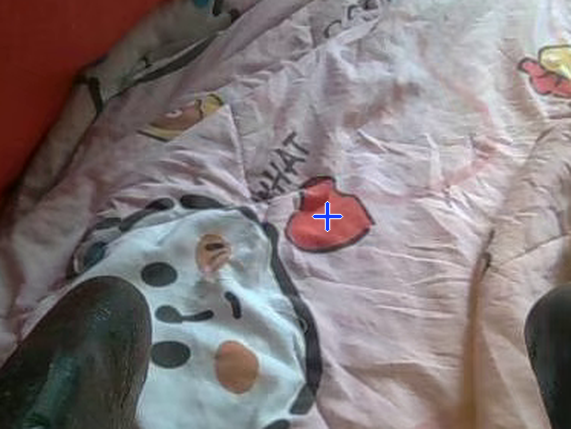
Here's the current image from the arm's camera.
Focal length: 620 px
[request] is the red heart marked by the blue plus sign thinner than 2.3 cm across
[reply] no
